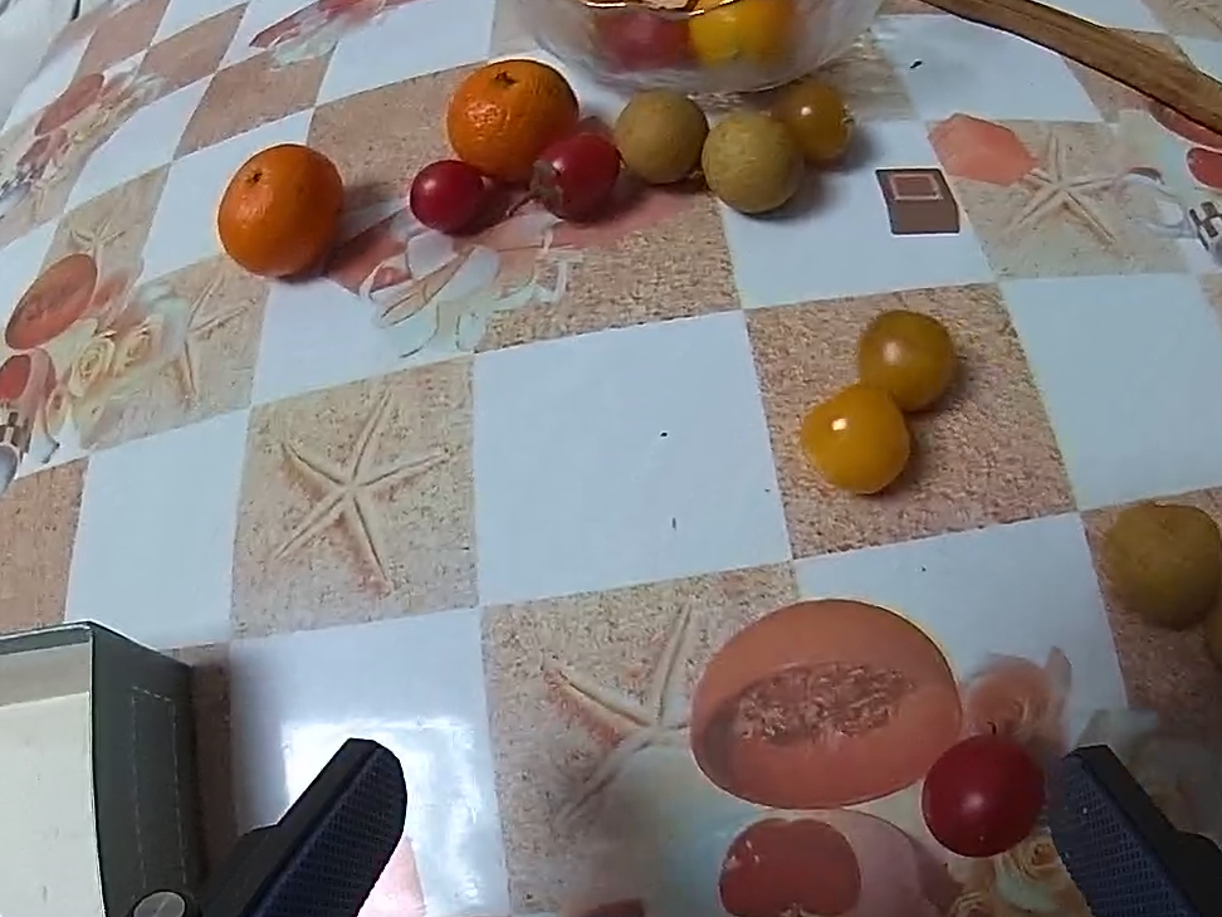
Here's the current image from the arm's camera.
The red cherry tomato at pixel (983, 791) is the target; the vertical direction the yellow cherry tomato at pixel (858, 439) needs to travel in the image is down.
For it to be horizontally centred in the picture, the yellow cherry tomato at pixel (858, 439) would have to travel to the left.
